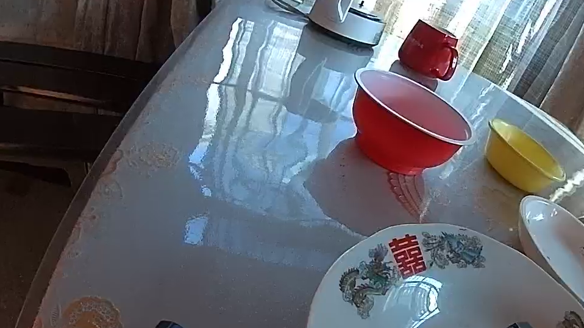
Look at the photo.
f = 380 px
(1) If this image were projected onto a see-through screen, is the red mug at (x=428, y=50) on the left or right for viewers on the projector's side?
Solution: right
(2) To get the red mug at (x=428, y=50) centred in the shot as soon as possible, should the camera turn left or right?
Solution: right
